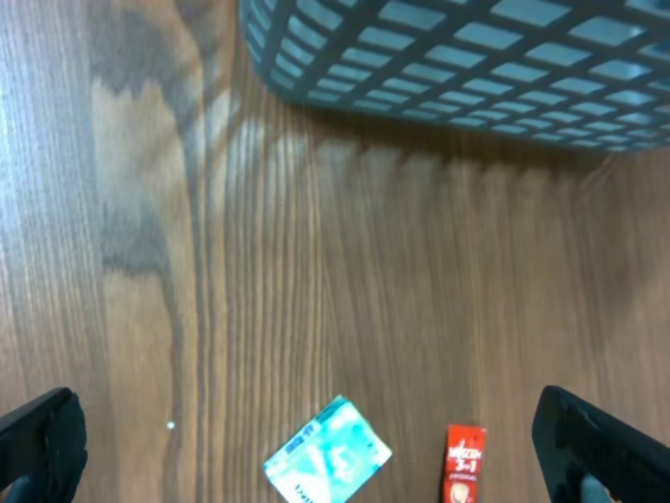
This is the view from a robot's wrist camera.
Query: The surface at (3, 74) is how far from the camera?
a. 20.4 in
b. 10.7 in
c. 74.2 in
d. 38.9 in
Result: b
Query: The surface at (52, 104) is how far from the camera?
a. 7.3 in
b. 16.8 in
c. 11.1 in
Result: c
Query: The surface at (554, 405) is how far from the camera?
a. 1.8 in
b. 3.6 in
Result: b
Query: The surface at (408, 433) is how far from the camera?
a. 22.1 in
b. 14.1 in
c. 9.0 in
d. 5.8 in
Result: b
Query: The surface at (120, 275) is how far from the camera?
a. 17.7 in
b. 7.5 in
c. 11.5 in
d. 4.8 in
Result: c
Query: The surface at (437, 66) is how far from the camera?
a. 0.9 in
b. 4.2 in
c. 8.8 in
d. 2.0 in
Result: c
